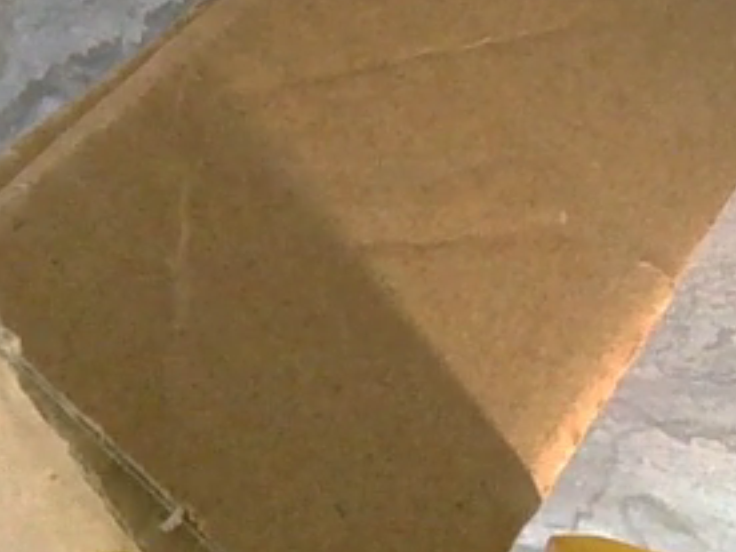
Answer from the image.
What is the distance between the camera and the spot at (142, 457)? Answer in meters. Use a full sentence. The spot at (142, 457) lies at roughly 0.081 meters from the camera.
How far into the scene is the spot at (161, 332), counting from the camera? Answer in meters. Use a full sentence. The image puts the spot at (161, 332) at a depth of 0.084 meters.
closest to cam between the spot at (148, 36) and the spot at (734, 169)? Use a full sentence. When the spot at (148, 36) and the spot at (734, 169) are compared by distance to the camera, the closer is the spot at (734, 169).
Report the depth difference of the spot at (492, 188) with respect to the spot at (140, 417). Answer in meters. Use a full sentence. Depth-wise, the spot at (492, 188) exceeds the spot at (140, 417) by 0.020 meters.
